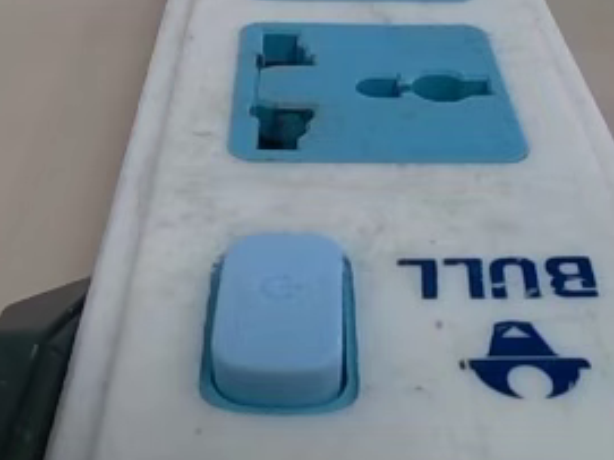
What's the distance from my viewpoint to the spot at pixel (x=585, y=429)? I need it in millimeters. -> 68
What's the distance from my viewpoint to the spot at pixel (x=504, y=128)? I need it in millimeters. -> 100
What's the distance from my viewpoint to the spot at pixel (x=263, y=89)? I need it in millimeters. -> 108
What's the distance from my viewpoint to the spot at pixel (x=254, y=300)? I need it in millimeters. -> 73
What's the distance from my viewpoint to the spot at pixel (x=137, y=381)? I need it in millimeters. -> 70
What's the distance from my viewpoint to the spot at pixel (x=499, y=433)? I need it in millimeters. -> 68
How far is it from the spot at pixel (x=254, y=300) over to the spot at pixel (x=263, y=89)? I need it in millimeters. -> 41
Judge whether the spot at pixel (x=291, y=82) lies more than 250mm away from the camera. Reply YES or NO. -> NO
